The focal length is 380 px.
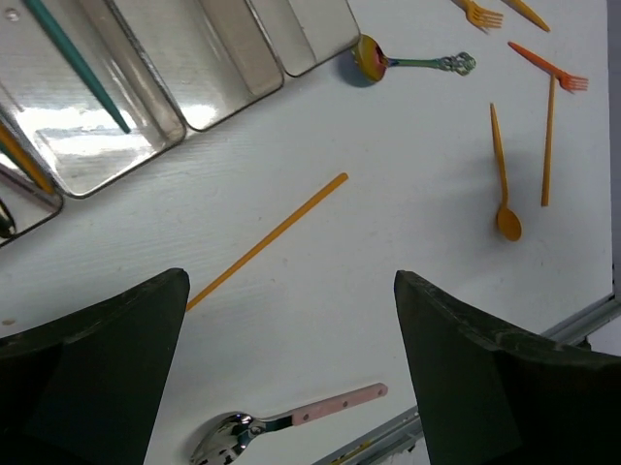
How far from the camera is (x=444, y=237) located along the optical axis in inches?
17.43

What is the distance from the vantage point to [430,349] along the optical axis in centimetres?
10.9

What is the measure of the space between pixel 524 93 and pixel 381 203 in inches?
11.51

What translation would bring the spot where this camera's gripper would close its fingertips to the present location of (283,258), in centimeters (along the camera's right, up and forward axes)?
(-1.2, -0.3, 18.8)

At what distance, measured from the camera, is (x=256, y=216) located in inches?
12.67

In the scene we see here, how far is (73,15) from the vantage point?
0.809 feet

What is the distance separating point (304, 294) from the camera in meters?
0.350

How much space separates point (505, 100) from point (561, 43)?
165mm

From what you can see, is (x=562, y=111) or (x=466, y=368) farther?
(x=562, y=111)

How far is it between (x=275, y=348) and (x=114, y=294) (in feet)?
0.465

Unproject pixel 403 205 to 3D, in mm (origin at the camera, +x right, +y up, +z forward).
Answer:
(107, 32, 407)

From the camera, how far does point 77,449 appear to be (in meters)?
0.083

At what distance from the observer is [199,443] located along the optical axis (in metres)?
0.308

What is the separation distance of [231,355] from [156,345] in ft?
0.678

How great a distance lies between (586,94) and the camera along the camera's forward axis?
590 mm

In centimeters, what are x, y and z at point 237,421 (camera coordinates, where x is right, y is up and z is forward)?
(-5.4, -15.2, 30.9)

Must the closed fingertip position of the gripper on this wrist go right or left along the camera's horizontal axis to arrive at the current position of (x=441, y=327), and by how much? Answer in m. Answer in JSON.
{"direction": "right", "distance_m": 0.042}

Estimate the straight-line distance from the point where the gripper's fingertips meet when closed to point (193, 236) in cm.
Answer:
16.8

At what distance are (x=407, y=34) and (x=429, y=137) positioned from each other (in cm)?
10.9

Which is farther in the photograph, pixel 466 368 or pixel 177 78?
pixel 177 78

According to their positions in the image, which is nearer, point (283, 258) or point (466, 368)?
point (466, 368)

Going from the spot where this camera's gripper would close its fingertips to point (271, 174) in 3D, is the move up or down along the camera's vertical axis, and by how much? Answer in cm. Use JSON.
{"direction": "up", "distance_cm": 6.9}

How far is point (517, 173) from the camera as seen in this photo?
1.671 ft

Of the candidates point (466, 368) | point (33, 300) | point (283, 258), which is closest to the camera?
point (466, 368)

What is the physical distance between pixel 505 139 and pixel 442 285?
21.3cm

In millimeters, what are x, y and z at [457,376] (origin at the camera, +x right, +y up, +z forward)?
(36, -33, 89)

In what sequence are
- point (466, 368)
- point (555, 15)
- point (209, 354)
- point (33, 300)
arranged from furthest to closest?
point (555, 15)
point (209, 354)
point (33, 300)
point (466, 368)
